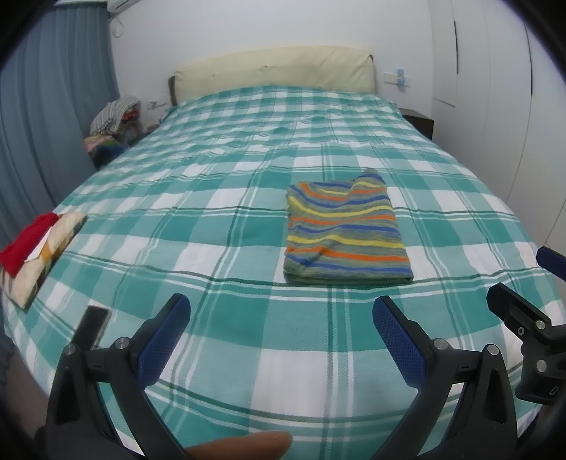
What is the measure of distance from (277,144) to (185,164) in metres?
0.34

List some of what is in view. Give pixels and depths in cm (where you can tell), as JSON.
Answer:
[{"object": "folded striped garment", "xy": [343, 230], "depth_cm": 32.6}, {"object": "dark phone", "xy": [90, 327]}, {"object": "headboard", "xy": [276, 71], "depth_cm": 127.7}, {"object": "white wardrobe", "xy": [495, 88]}]

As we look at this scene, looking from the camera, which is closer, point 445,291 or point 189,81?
point 445,291

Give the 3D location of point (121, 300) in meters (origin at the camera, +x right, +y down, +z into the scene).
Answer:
(-0.265, 0.110, 0.282)

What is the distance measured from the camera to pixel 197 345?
23.1cm

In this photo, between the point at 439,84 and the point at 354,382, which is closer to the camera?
the point at 354,382

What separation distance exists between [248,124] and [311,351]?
3.778ft

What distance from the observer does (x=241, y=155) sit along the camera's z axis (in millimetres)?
684

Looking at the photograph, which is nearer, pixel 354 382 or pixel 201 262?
pixel 354 382

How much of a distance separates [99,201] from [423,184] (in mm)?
1023

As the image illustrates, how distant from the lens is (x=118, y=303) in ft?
0.91

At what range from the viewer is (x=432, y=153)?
0.58 m

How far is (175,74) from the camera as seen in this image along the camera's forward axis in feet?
4.50

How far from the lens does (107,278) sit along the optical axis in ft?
1.04

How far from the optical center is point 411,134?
0.77m

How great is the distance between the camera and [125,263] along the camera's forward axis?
0.34 metres

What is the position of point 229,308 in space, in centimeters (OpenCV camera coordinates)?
(-6.7, 9.7, 27.1)

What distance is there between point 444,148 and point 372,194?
1.70 m
